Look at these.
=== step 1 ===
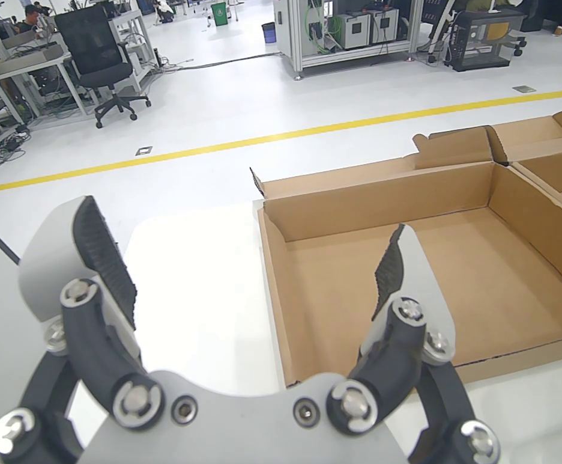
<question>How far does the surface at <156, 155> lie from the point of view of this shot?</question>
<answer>about 2.05 m</answer>
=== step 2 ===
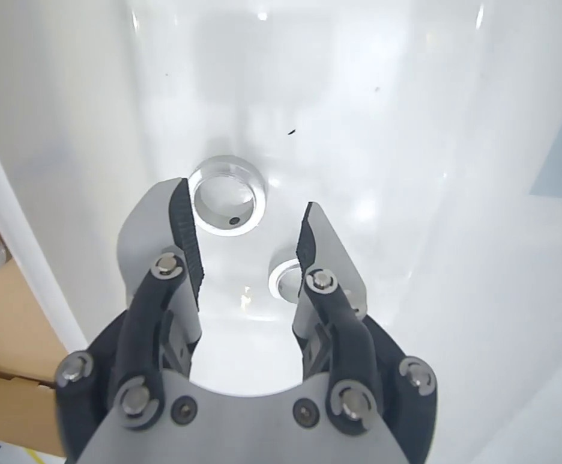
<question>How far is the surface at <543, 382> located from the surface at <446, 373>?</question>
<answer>about 0.13 m</answer>
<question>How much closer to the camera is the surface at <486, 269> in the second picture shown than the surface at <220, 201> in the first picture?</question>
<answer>1.39 m</answer>
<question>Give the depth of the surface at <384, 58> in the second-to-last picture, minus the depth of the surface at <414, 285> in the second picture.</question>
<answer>2.72 m</answer>
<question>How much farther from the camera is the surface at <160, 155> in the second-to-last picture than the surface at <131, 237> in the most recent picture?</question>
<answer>1.95 m</answer>
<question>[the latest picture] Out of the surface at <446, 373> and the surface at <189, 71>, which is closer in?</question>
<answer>the surface at <189, 71></answer>
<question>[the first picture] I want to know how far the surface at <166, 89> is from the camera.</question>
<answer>about 3.08 m</answer>
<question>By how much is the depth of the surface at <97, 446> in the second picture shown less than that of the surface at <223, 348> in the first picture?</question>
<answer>0.27 m</answer>
